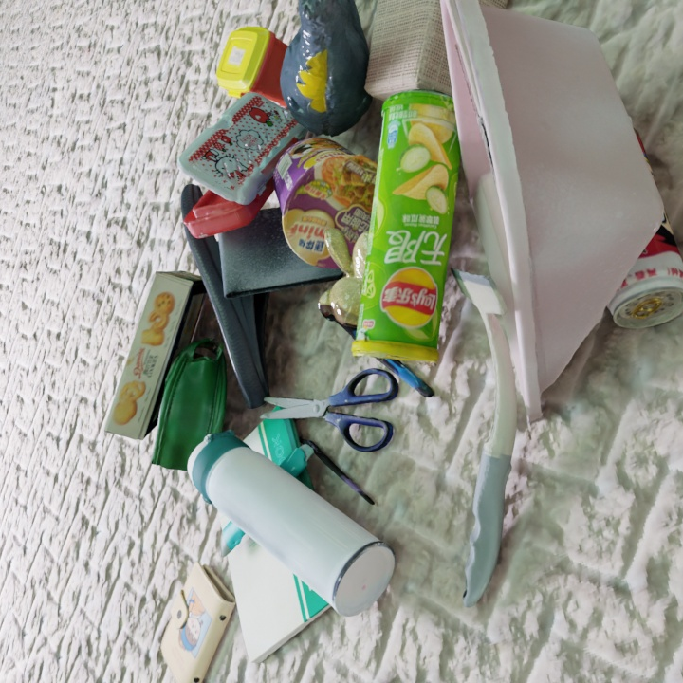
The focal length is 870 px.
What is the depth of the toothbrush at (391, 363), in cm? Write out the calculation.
Edge pixels: (331, 314), (432, 396)
True span parallel to the image plane ≈ 11.9 cm
Span in the image = √((432 - 331)² + (396 - 314)²) = 130 px
Distance = focal length × true span / span in the image = 870 × 11.9 / 130 = 79.6 cm
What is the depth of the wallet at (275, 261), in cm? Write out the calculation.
Edge pixels: (225, 294), (342, 273)
True span parallel to the image plane ≈ 12.1 cm
Span in the image = √((342 - 225)² + (294 - 273)²) = 119 px
Distance = focal length × true span / span in the image = 870 × 12.1 / 119 = 88.5 cm
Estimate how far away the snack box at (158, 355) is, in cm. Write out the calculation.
Edge pixels: (184, 272), (129, 438)
True span parallel to the image plane ≈ 20.1 cm
Span in the image = √((184 - 129)² + (438 - 272)²) = 175 px
Distance = focal length × true span / span in the image = 870 × 20.1 / 175 = 99.9 cm
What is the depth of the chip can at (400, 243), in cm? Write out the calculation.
Edge pixels: (424, 91), (394, 358)
True span parallel to the image plane ≈ 22.1 cm
Span in the image = √((424 - 394)² + (358 - 91)²) = 269 px
Distance = focal length × true span / span in the image = 870 × 22.1 / 269 = 71.5 cm
